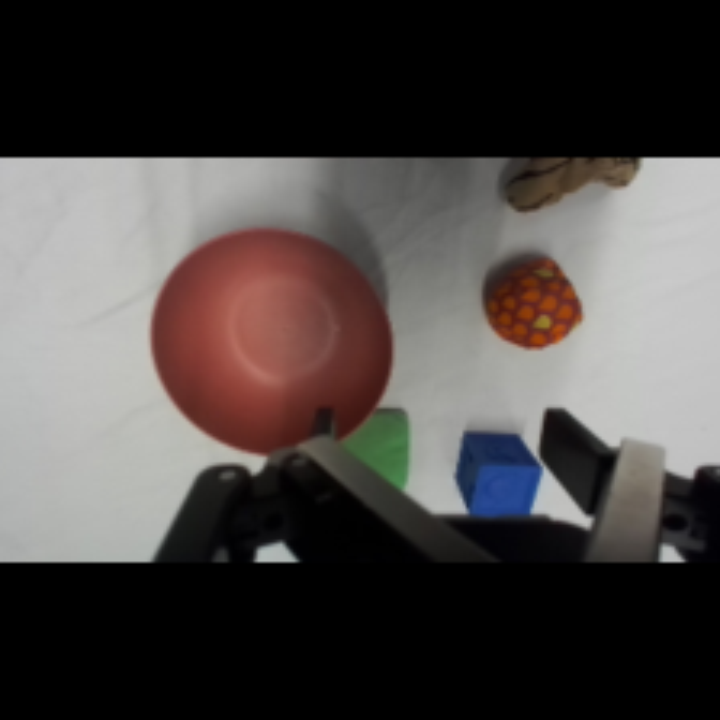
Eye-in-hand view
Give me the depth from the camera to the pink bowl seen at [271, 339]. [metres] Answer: 0.338m
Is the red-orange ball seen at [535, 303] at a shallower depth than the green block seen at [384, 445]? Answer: yes
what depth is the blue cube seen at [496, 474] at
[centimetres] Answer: 33.3cm
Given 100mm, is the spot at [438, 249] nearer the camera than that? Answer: no
